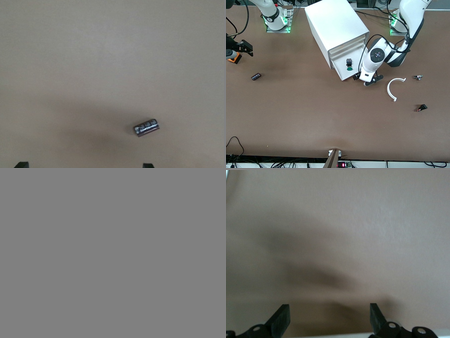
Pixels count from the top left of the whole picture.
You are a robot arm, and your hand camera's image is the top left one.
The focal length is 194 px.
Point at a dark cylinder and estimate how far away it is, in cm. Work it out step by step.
Pixel: (147, 127)
Edges: (135, 132), (157, 123)
Span in pixels = √((157 − 135)² + (132 − 123)²) = 24 px
Physical span ≈ 6.2 cm
Distance = focal length × physical span / span in pixels = 194 × 6.2 / 24 = 50.1 cm
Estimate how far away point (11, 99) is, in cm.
53.2
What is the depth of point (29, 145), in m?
0.550
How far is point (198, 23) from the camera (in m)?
0.490
